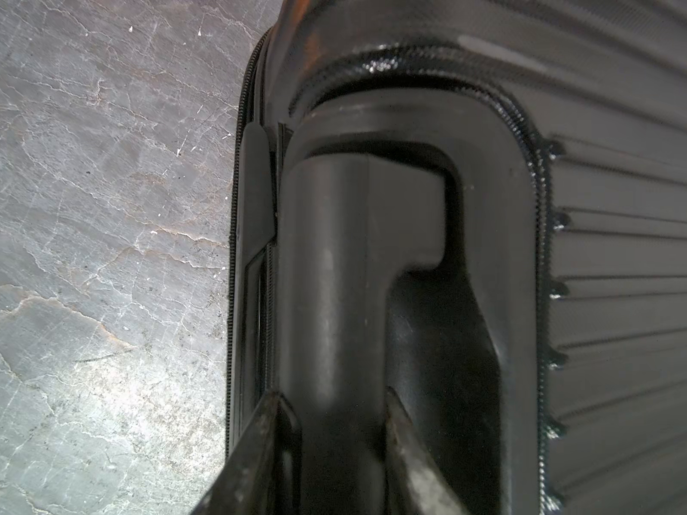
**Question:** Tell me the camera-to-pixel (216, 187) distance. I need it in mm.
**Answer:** 255 millimetres

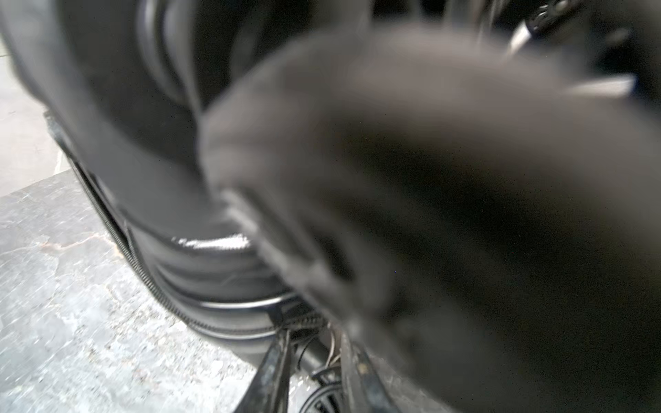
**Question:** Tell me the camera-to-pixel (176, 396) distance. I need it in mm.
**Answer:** 164 millimetres

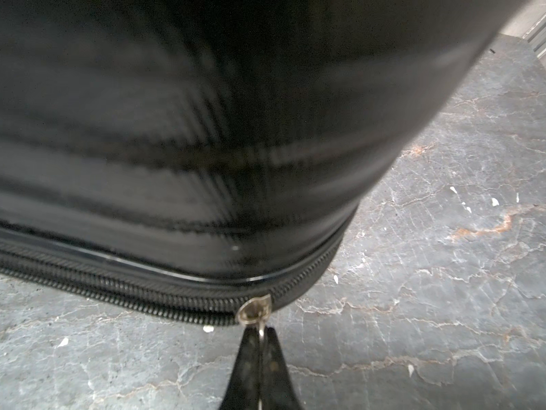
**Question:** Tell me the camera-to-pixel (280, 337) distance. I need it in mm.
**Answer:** 176 millimetres

